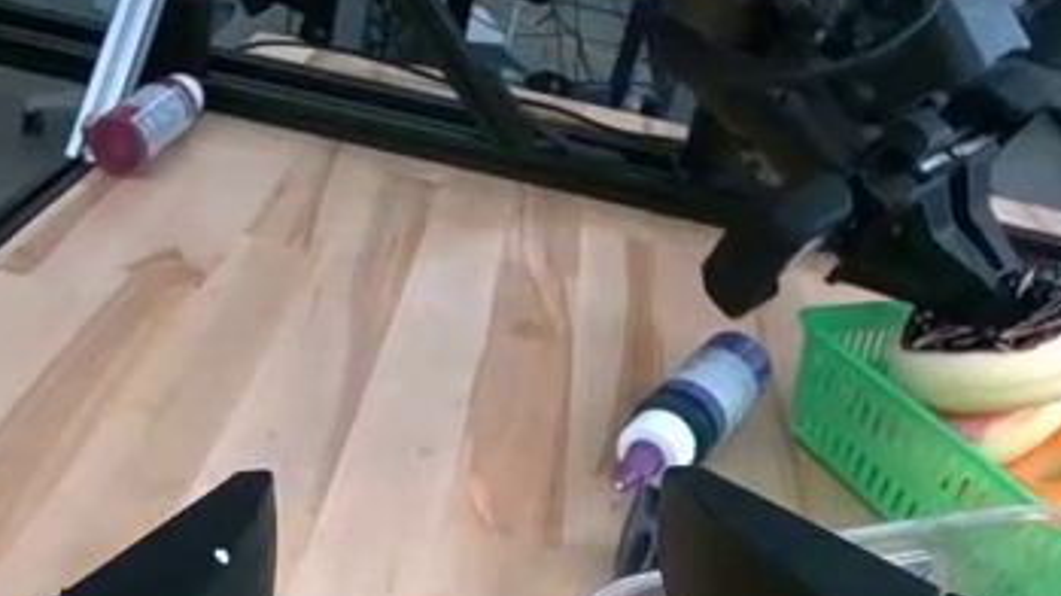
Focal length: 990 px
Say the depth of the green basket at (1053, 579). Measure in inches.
12.6
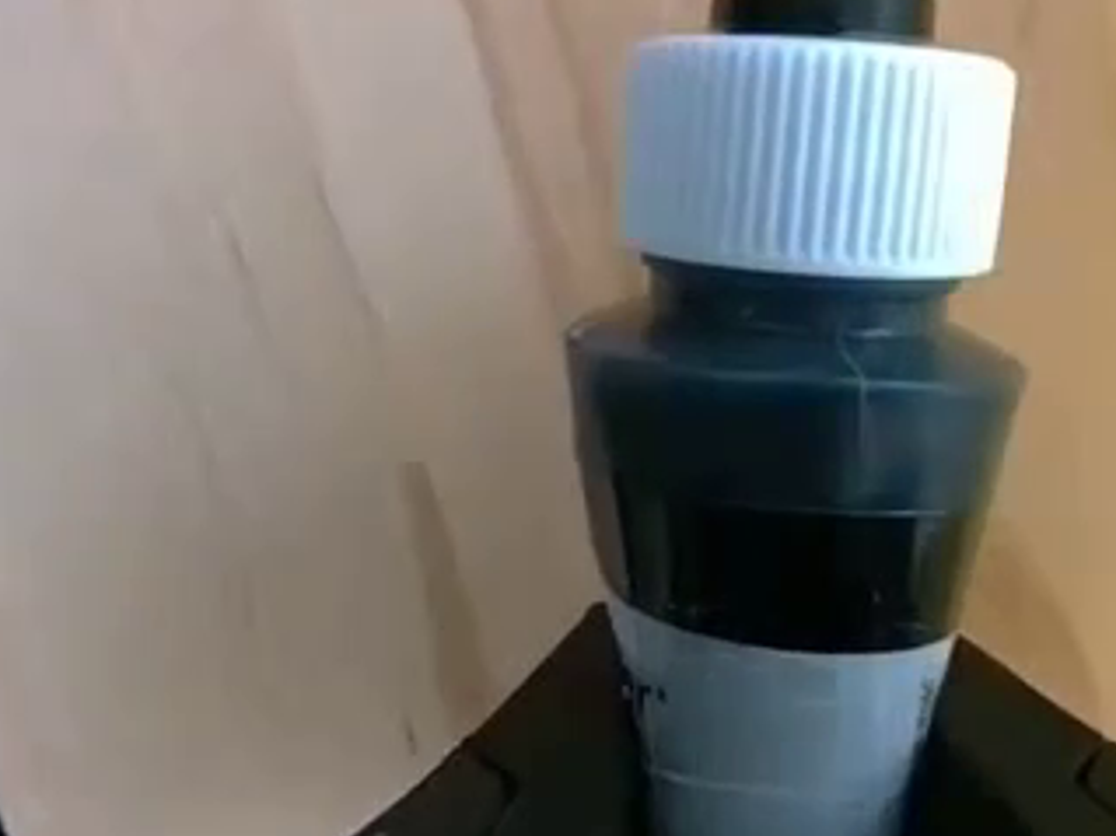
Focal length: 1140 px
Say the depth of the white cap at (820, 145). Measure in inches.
2.8
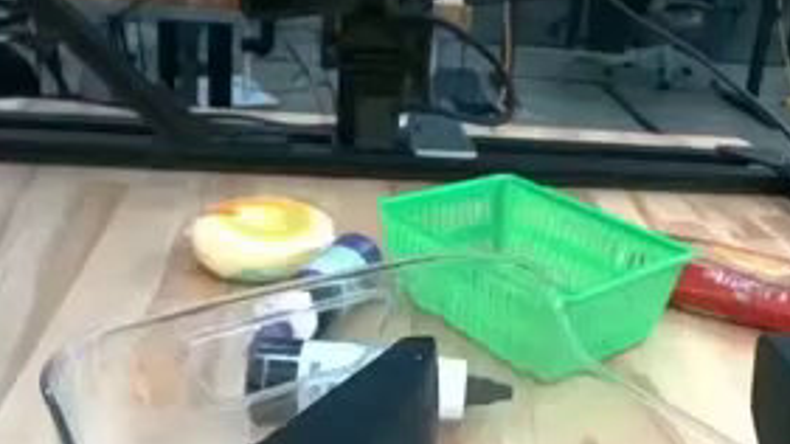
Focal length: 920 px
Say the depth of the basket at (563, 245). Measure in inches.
21.9
